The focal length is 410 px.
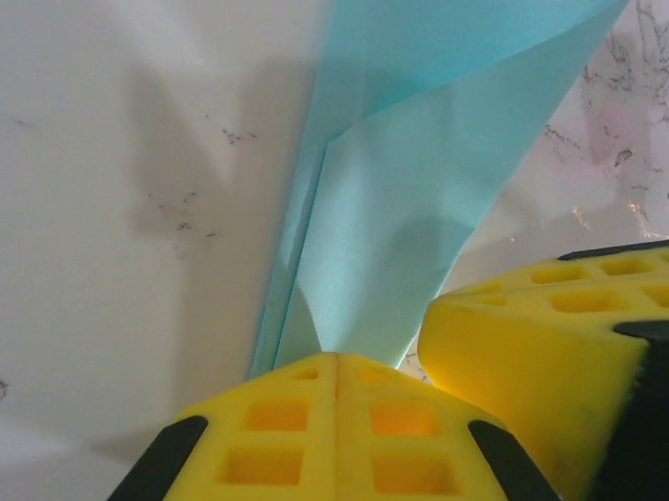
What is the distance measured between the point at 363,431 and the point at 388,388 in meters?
0.014

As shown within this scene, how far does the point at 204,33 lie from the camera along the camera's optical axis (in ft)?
0.242

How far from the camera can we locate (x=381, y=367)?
0.081 metres

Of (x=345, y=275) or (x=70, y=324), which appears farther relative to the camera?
(x=345, y=275)

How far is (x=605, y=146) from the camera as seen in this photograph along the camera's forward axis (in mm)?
153

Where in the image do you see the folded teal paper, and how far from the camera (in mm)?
(418, 177), 100 mm

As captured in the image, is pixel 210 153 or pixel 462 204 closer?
pixel 210 153

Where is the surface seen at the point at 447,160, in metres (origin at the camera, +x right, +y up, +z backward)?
(0.029, 0.023, -0.105)

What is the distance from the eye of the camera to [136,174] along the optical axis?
0.070 meters

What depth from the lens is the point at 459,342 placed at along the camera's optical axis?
7.7cm

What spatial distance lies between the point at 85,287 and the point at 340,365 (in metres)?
0.048

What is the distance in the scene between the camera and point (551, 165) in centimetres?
13.5

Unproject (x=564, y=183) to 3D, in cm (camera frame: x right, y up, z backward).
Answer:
(8.0, 2.3, -14.0)

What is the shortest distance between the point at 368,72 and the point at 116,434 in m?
0.088

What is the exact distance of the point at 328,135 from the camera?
0.088 m

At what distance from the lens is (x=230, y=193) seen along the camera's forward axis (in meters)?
0.079
